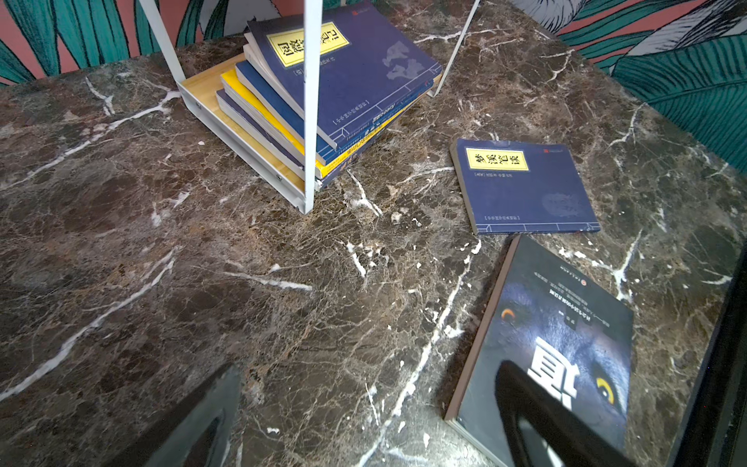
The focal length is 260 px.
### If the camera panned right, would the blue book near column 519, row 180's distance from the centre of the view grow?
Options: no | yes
no

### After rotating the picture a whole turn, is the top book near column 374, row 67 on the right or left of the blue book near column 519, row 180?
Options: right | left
left

